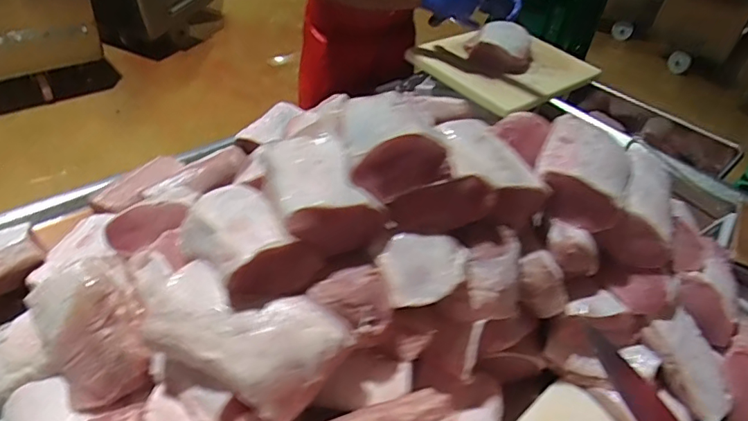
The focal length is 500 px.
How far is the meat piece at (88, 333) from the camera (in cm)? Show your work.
Opposite edges: (66, 266), (125, 397)
Real size ≈ 17.3 cm
Size in pixels = √((125 - 66)² + (397 - 266)²) = 144 px
Depth = focal length · real size / size in pixels = 500 · 17.3 / 144 = 60.1 cm
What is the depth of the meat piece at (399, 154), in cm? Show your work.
Opposite edges: (390, 92), (390, 201)
Real size ≈ 13.0 cm
Size in pixels = 201 - 92 = 109 px
Depth = focal length · real size / size in pixels = 500 · 13.0 / 109 = 59.6 cm
